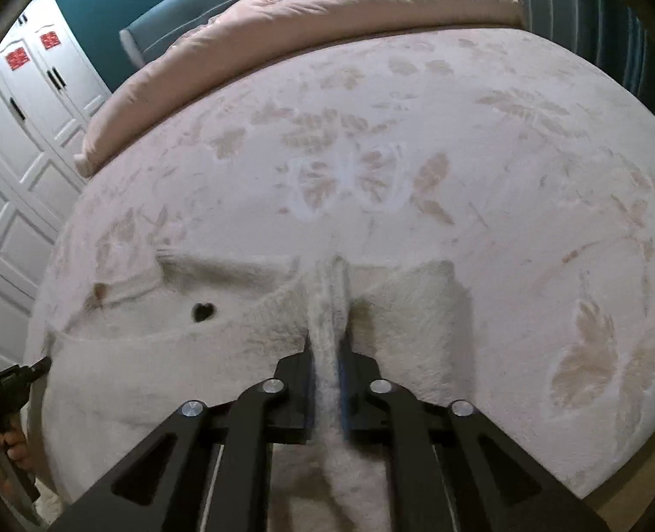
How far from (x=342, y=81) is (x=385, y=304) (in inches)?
12.74

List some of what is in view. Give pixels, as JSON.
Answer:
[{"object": "pink rolled duvet", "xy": [284, 25]}]

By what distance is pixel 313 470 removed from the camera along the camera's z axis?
94 mm

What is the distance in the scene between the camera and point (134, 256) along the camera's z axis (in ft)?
0.765

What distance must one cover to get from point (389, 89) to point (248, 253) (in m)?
0.245

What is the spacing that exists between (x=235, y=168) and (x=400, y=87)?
21.2 cm

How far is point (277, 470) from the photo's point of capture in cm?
9.9

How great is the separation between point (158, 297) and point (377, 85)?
0.326 m

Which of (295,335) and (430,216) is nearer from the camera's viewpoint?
(295,335)

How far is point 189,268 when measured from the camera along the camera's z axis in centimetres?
17.4

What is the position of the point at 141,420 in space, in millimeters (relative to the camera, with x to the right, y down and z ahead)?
(-129, 106, 124)

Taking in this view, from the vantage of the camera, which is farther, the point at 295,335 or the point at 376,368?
the point at 295,335

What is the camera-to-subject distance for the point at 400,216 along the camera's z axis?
0.519 feet

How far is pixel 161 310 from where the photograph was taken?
0.177 meters

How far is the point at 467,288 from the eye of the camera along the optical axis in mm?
122

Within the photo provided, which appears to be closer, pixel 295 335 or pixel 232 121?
pixel 295 335

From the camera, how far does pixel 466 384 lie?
100mm

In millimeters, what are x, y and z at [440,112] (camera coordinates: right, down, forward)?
(108, -146, 204)
